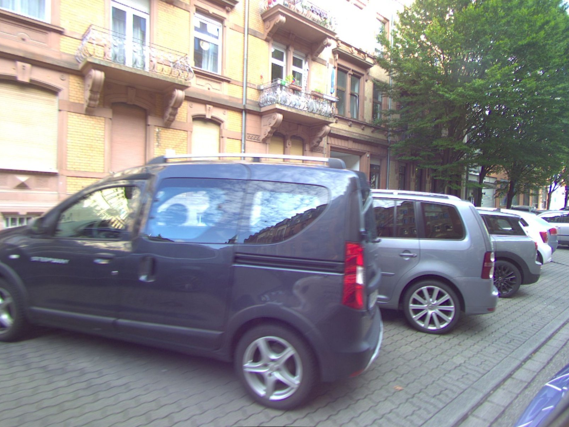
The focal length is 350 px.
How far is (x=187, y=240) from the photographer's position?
2.75m

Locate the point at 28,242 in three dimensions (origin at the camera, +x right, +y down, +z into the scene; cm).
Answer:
(-237, 26, 320)

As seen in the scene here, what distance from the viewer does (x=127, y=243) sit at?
2.87 metres

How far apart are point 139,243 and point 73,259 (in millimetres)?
681

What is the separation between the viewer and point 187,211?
307 centimetres

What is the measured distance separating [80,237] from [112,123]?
8.73m

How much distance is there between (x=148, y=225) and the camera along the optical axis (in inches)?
113

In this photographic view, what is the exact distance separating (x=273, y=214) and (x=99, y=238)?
1.75 metres

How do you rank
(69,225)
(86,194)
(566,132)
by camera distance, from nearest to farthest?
1. (86,194)
2. (69,225)
3. (566,132)

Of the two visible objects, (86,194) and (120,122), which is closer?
(86,194)

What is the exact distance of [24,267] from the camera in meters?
3.19

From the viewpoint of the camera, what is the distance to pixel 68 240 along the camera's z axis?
3115 millimetres

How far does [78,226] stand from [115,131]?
329 inches

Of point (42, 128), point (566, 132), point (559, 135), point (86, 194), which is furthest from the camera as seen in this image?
point (559, 135)

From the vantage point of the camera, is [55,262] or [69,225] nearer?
[55,262]

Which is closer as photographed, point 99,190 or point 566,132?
point 99,190

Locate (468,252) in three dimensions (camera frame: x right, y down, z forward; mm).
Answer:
(2136, 431, 4177)

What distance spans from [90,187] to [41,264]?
0.78m

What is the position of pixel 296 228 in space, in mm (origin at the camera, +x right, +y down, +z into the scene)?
(82, 102, 2557)

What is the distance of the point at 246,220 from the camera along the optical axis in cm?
297

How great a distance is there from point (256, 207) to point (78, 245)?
5.56ft

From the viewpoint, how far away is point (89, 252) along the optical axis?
3.04 meters

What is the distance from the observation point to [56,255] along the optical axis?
3.10 metres
